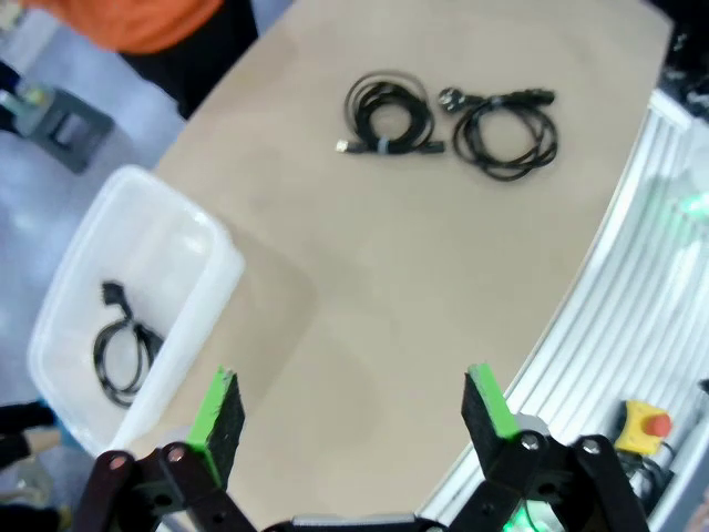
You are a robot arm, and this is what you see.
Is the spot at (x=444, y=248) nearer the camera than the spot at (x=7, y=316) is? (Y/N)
Y
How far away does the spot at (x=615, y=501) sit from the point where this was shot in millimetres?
70 millimetres
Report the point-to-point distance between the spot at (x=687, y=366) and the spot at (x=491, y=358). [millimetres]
455 millimetres
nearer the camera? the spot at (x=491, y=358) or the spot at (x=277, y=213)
the spot at (x=491, y=358)
